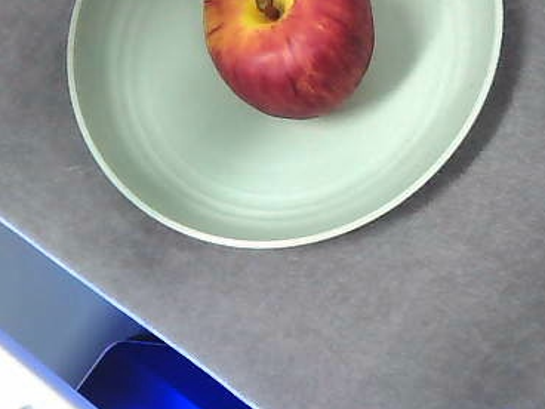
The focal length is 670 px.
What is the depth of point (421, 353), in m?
0.298
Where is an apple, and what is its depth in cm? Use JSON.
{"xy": [286, 12], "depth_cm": 25.5}
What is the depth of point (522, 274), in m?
0.293
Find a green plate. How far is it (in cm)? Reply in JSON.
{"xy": [234, 175], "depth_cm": 32.1}
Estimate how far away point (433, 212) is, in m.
0.306
